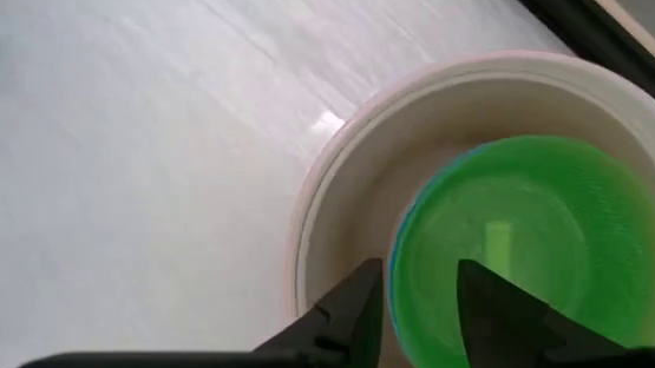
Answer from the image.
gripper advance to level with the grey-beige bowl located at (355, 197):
9 centimeters
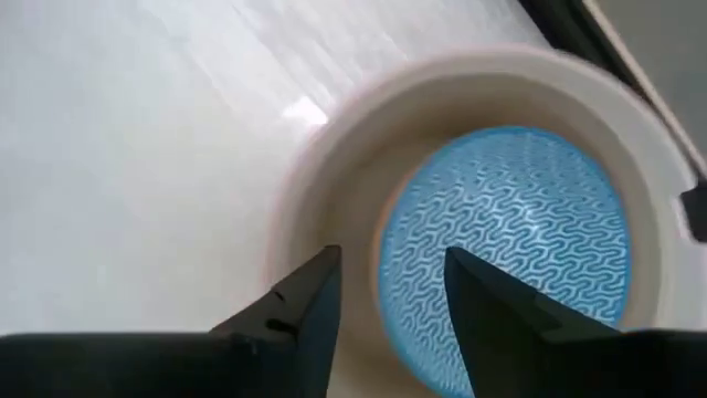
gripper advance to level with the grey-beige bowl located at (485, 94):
8 centimeters
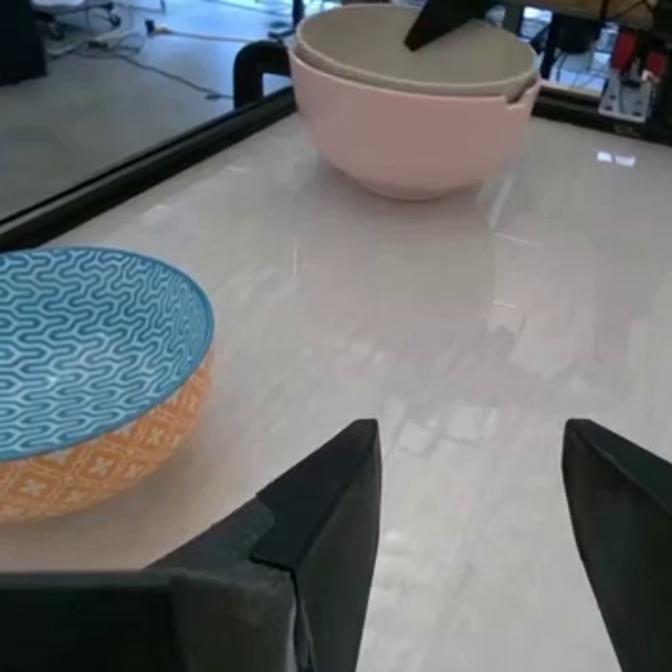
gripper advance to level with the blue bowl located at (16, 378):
13 centimeters
